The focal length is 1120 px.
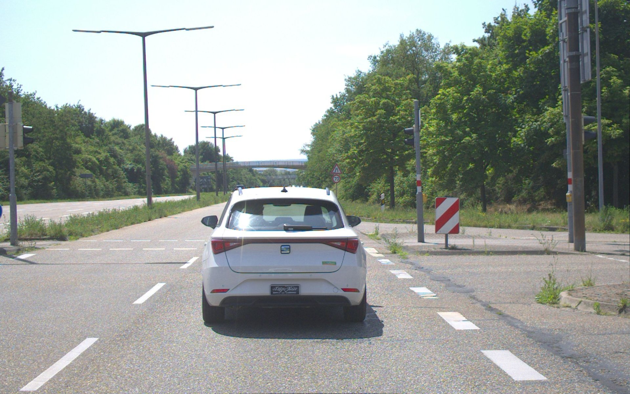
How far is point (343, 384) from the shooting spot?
27.5 ft

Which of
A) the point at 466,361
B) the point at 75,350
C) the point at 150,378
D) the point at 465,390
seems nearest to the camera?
the point at 465,390

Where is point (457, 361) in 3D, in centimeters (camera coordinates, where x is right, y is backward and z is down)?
(122, -947, 141)

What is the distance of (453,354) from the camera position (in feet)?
32.1

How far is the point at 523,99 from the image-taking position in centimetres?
4855

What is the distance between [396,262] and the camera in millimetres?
20779

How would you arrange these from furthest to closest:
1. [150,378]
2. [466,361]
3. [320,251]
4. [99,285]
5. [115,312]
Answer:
[99,285] → [115,312] → [320,251] → [466,361] → [150,378]

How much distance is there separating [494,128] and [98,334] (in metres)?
38.9

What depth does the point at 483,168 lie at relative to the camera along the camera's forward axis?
162 ft

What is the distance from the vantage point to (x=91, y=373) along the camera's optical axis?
8919 mm

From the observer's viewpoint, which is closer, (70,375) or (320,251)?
(70,375)

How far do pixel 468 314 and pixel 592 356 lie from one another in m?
3.05

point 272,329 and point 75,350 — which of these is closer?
point 75,350

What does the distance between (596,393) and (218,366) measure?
3022 mm

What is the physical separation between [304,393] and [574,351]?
3.07 metres

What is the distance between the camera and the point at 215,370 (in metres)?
9.00

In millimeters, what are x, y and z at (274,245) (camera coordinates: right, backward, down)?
(-361, -10683, 492)

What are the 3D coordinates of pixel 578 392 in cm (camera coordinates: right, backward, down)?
(186, -786, 139)

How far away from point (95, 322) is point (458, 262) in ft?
32.9

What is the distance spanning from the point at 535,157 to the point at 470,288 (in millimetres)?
35660

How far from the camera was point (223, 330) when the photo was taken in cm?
1127

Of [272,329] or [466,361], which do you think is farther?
[272,329]

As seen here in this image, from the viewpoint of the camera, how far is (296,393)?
7980mm
